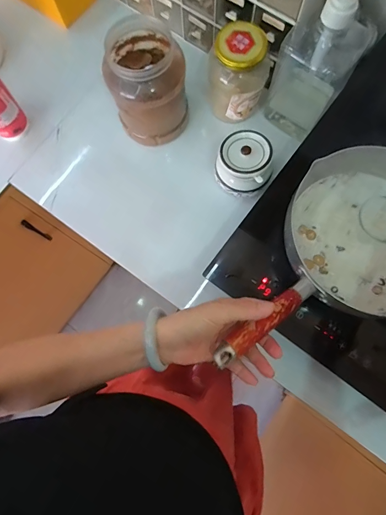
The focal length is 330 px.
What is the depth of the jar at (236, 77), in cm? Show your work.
Endpoints: (239, 21), (239, 121)
Physical size ≈ 17.6 cm
Size in the image = 121 - 21 = 100 px
Distance from the camera = focal length · physical size / size in the image = 330 · 17.6 / 100 = 58.1 cm
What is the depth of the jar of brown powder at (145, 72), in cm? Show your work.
Endpoints: (123, 18), (173, 140)
Physical size ≈ 22.9 cm
Size in the image = √((173 - 123)² + (140 - 18)²) = 132 px
Distance from the camera = focal length · physical size / size in the image = 330 · 22.9 / 132 = 57.2 cm
